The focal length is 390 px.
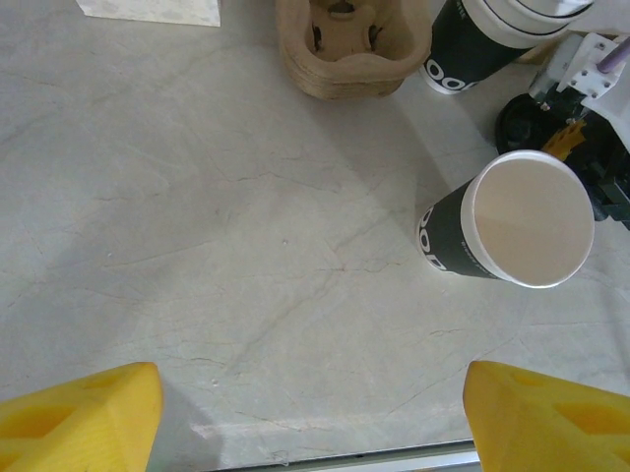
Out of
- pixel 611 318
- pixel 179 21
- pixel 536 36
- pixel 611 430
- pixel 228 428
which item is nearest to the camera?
pixel 611 430

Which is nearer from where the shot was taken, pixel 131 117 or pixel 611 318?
pixel 131 117

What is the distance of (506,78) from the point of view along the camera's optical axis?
382 mm

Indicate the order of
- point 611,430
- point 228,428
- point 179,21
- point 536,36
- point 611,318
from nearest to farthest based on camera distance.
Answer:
1. point 611,430
2. point 536,36
3. point 228,428
4. point 179,21
5. point 611,318

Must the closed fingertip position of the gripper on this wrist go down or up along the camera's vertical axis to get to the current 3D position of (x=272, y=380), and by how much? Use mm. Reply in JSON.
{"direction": "down", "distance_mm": 79}

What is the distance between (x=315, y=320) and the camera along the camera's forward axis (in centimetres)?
32.1

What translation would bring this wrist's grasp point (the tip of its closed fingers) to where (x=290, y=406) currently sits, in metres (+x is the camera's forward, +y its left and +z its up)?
(0.216, 0.016, -0.101)

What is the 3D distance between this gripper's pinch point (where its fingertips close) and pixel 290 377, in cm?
23.3

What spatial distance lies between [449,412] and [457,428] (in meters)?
0.015

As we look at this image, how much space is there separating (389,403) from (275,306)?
0.126 meters

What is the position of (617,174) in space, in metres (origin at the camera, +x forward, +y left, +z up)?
(0.244, -0.196, 0.040)

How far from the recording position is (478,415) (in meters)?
0.087

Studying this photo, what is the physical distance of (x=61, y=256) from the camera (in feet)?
0.964

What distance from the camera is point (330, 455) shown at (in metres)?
0.309

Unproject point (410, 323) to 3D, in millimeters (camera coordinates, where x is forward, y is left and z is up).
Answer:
(334, -88, -74)

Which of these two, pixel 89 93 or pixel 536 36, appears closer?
pixel 536 36

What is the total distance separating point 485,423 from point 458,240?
19.2 cm

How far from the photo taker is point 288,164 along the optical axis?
33.3 centimetres

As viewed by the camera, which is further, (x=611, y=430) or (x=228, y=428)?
(x=228, y=428)

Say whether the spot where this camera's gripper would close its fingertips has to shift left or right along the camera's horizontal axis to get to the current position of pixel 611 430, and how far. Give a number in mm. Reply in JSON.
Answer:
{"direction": "right", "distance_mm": 52}

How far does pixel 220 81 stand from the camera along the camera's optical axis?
0.331 metres

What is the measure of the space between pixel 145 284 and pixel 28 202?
10.9 centimetres

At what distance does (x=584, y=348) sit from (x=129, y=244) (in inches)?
16.40

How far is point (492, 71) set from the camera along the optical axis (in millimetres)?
313

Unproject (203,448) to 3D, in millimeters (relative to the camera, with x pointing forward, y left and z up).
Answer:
(294, 81, -163)

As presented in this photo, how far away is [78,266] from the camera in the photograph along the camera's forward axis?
0.295 meters

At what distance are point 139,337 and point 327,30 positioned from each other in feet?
0.934
